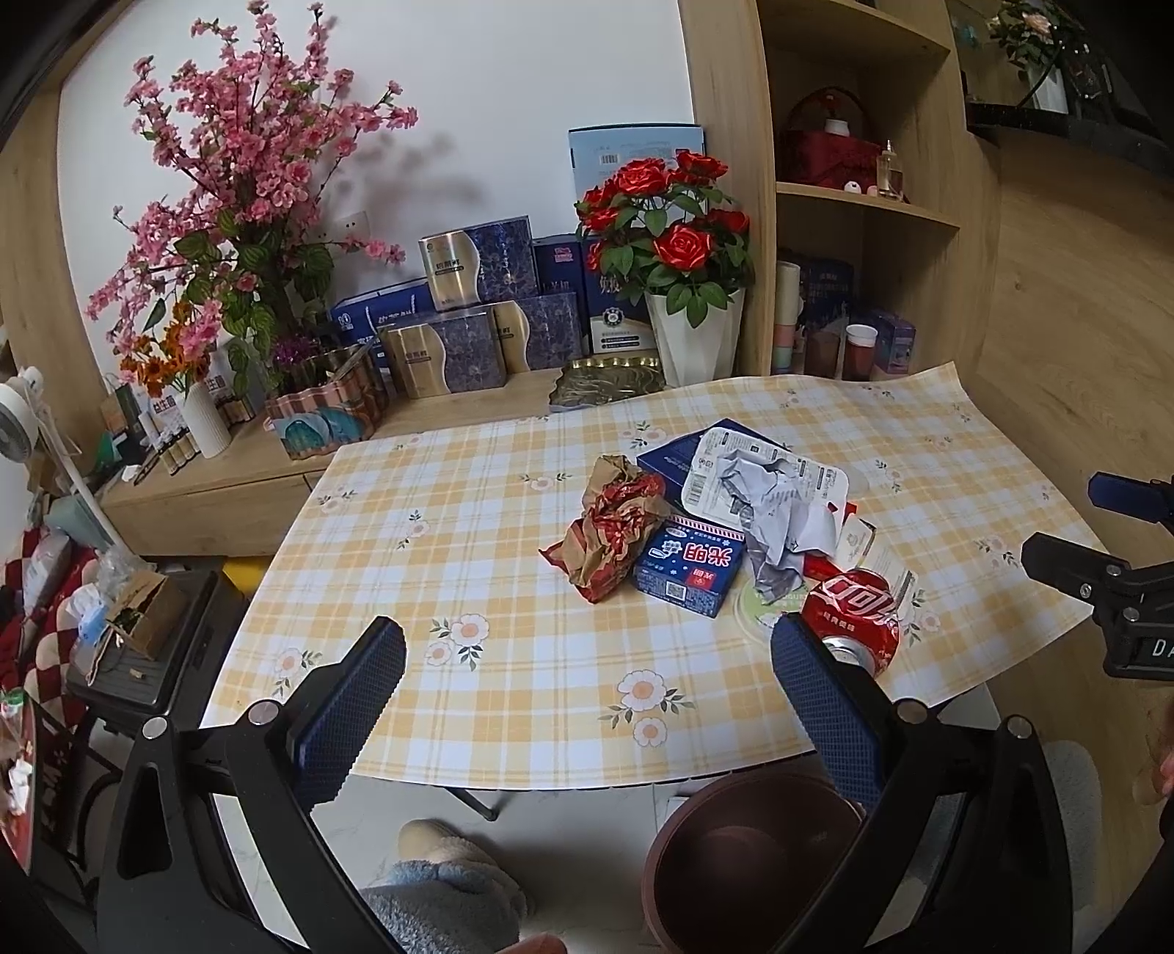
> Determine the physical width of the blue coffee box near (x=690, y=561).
It measures about 86 millimetres.
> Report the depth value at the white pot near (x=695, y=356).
It's 722 millimetres away.
